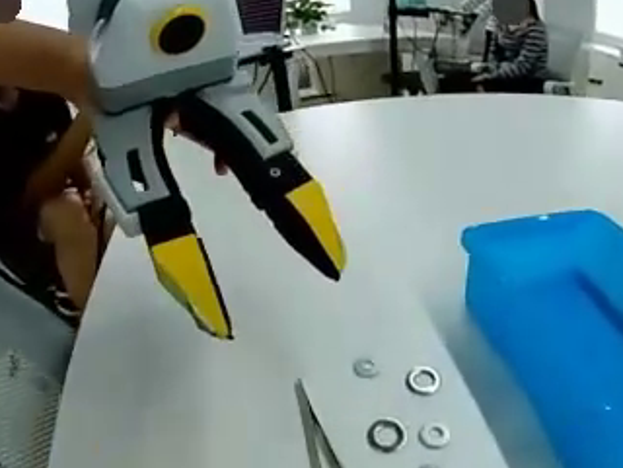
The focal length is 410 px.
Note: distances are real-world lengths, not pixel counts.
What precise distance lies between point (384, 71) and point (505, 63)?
858mm

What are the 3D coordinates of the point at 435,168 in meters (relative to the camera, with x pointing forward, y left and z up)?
(0.439, -0.134, 0.076)

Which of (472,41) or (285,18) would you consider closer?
(285,18)

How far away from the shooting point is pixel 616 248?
225 mm

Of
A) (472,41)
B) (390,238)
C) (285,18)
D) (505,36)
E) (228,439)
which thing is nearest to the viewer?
(228,439)

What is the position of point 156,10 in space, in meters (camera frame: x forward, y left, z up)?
(0.152, 0.067, 0.100)

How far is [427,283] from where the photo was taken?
0.274m

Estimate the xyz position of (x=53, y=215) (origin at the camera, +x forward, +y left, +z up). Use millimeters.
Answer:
(744, 538, 67)

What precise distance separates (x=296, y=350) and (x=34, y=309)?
0.203 meters

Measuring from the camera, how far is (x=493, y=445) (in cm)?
16.4

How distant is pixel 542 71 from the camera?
182.3 cm

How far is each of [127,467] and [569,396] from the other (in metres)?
0.224

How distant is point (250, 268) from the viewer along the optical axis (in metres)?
0.316

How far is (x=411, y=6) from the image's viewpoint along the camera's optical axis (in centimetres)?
161.1

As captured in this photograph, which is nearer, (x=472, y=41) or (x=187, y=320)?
(x=187, y=320)

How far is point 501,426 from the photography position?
17.2 centimetres

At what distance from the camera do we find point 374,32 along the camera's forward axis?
2.316m

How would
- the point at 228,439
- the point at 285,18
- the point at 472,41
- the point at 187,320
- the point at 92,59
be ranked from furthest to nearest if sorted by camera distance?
the point at 472,41, the point at 285,18, the point at 187,320, the point at 228,439, the point at 92,59

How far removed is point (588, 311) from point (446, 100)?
1.860ft

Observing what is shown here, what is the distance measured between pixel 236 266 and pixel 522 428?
236 millimetres

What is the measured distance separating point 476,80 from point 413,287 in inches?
78.35

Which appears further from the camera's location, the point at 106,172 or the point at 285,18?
the point at 285,18

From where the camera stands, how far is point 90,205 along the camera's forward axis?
84.4 cm
